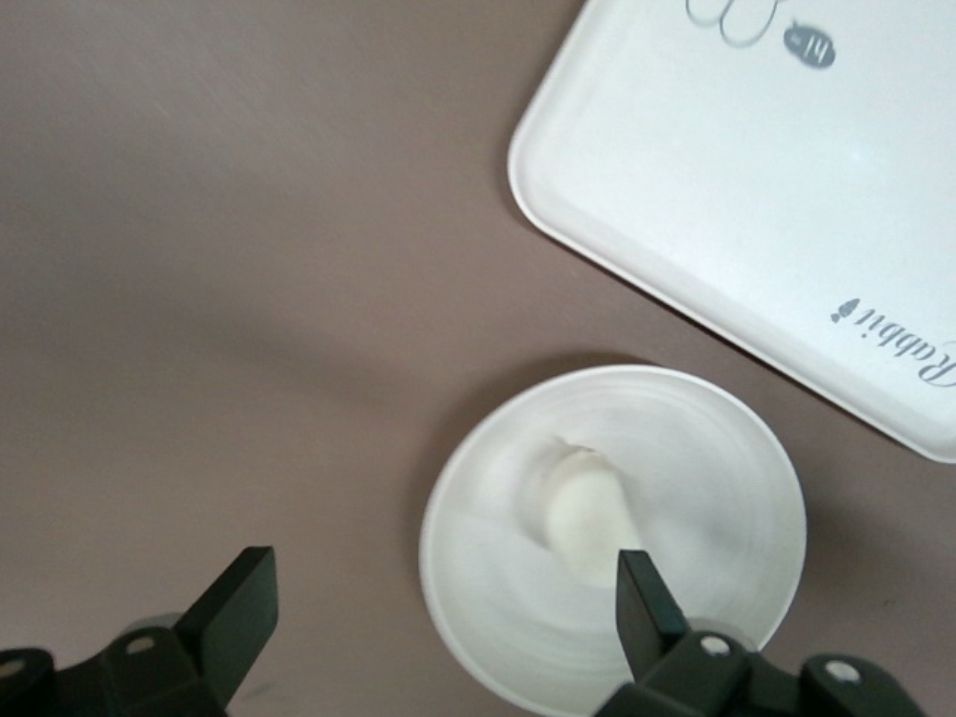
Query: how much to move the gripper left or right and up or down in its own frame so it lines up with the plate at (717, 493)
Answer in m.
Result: right 0.137 m, down 0.020 m
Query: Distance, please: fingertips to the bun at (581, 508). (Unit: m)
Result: approximately 0.153 m
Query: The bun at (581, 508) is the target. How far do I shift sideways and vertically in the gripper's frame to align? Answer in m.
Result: right 0.062 m, down 0.025 m
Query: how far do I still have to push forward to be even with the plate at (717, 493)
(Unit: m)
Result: approximately 0.147 m
